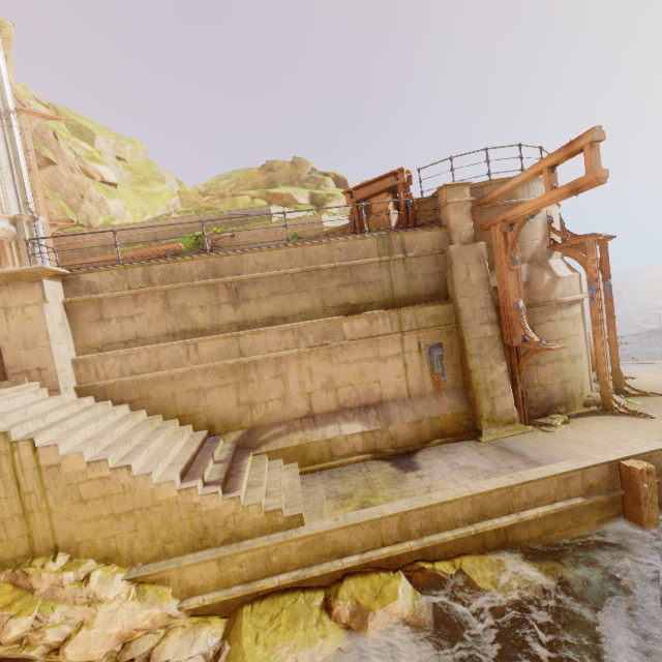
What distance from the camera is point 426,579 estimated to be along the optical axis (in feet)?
20.9

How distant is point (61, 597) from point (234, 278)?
6.75 m

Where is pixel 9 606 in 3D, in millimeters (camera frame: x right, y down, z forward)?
(-4984, 4278, 5137)

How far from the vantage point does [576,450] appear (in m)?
7.61

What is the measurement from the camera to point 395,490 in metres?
7.09

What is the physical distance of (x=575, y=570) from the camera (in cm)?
668

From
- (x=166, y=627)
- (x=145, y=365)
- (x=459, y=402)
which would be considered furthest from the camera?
(x=459, y=402)

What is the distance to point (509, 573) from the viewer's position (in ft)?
20.8

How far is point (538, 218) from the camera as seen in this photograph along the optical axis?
983 cm

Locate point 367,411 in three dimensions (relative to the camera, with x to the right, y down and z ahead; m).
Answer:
(1.00, 2.19, 9.04)

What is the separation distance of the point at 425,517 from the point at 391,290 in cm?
558

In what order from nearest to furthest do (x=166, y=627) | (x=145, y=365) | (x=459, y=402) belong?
(x=166, y=627), (x=145, y=365), (x=459, y=402)

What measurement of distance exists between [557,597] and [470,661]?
214 centimetres

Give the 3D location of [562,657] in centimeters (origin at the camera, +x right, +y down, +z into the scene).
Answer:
(396, 558, 566)

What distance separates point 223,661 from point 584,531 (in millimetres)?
7388

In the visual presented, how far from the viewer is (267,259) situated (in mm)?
8789

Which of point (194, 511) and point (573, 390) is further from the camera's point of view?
point (573, 390)

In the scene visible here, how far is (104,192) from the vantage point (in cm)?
2038

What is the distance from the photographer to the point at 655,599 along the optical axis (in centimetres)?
640

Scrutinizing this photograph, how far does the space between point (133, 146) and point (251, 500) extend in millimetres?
32064

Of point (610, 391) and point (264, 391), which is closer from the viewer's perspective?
point (264, 391)

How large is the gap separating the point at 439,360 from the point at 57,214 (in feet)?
71.8
